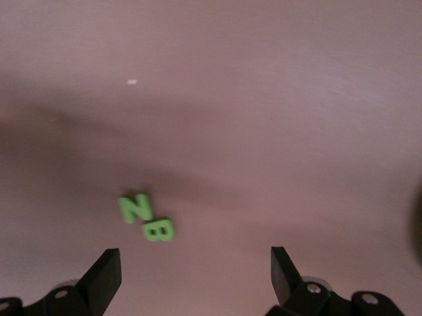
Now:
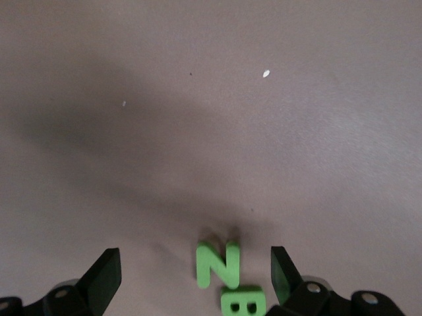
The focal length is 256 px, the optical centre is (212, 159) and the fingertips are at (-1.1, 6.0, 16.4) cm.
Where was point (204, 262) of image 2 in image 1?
[127, 208]
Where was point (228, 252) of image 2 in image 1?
[140, 197]
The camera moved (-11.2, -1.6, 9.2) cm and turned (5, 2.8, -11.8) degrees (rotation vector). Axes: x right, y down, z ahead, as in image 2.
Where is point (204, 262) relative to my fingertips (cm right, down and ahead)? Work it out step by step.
Same point in image 1: (127, 208)
Lens distortion: small
With the camera's turn undone = (127, 208) rotated by (-5, -2.8, 11.8) degrees = (100, 212)
Shift in x = 100 - 204 = -104 px
Pixels from centre = 100 - 212 = -112 px
Depth = (focal length * move right - pixels from centre * move ahead) / shift = (256 * (-11.2) - (-112) * 9.2) / (-104) = (-2867.2 - (-1030.4)) / (-104) = -1836.8 / (-104) = 17.7 cm
Right of the camera = (x - centre x) * depth / focal length = (204 - 212) * 17.7 / 256 = -0.6 cm
Down from the camera = (y - centre y) * depth / focal length = (262 - 159) * 17.7 / 256 = 7.1 cm
Offset = (right, down, depth) - fingertips = (-0.6, 7.1, 17.7) - (-1.1, 6.0, 16.4) = (0.5, 1.1, 1.3) cm
Between the fingers? maybe
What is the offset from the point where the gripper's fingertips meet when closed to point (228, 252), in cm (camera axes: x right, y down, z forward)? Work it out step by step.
Same point in image 1: (140, 197)
Lens distortion: small
With the camera's turn undone = (140, 197) rotated by (-5, -2.8, 11.8) degrees = (116, 203)
Shift in x = 116 - 228 = -112 px
Pixels from centre = 116 - 212 = -96 px
Depth = (focal length * move right - pixels from centre * move ahead) / shift = (256 * (-11.2) - (-96) * 9.2) / (-112) = (-2867.2 - (-883.2)) / (-112) = -1984 / (-112) = 17.7 cm
Right of the camera = (x - centre x) * depth / focal length = (228 - 212) * 17.7 / 256 = 1.1 cm
Down from the camera = (y - centre y) * depth / focal length = (252 - 159) * 17.7 / 256 = 6.4 cm
Offset = (right, down, depth) - fingertips = (1.1, 6.4, 17.7) - (-1.1, 6.0, 16.4) = (2.2, 0.4, 1.3) cm
Between the fingers? maybe
